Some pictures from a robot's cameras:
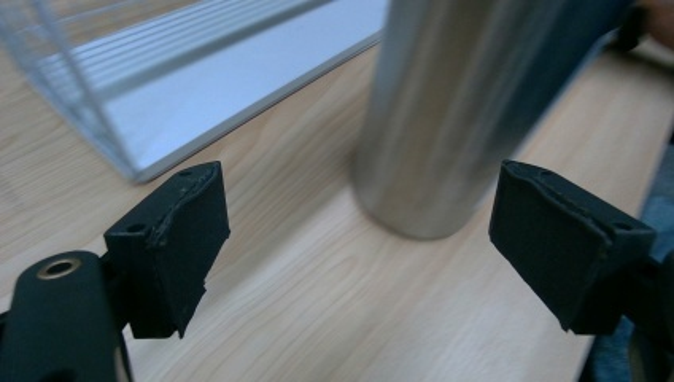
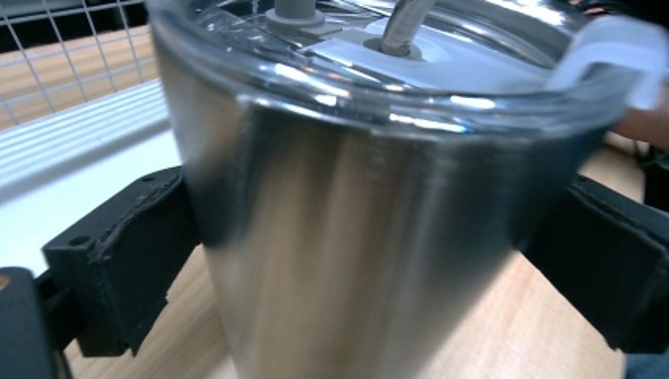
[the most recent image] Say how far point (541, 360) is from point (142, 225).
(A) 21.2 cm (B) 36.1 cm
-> (A)
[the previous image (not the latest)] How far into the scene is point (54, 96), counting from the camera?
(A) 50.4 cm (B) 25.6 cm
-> (B)
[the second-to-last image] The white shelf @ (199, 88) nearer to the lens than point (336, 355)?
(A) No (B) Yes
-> (A)
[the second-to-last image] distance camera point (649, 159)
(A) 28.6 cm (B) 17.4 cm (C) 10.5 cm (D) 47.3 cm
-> (A)
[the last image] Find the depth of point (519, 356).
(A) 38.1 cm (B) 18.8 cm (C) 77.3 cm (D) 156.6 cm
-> (B)
